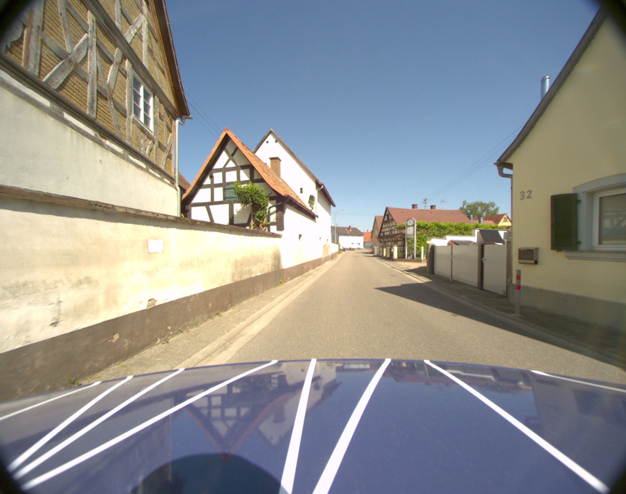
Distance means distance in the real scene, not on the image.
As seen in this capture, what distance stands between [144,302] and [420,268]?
46.4 feet

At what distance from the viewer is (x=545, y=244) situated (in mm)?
5029

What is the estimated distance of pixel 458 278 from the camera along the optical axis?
9495 mm

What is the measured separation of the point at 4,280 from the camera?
6.07 feet

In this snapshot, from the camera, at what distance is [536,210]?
517cm

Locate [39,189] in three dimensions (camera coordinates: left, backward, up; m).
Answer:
(4.08, -3.26, 0.89)

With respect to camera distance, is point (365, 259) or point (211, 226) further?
point (365, 259)

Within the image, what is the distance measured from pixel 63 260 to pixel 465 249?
34.7ft

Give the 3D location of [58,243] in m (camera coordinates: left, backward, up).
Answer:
(2.54, -2.19, 0.06)

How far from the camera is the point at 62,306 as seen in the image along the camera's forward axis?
219 cm

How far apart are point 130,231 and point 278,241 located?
547 cm

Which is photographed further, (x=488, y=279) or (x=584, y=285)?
(x=488, y=279)

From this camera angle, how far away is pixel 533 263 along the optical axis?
17.3ft

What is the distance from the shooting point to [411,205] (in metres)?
32.0

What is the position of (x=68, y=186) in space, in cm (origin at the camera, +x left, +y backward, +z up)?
(416, -372, 106)

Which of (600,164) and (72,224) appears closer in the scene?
(72,224)

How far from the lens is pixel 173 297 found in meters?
3.55

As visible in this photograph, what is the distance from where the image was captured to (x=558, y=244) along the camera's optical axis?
4.78 m

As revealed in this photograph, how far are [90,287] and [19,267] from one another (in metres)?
0.57

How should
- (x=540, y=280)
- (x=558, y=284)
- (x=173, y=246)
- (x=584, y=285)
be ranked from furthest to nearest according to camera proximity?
(x=540, y=280) → (x=558, y=284) → (x=584, y=285) → (x=173, y=246)

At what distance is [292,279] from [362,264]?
25.1 ft

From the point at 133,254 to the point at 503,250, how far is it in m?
8.59

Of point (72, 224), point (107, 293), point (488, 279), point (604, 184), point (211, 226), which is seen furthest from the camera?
point (211, 226)
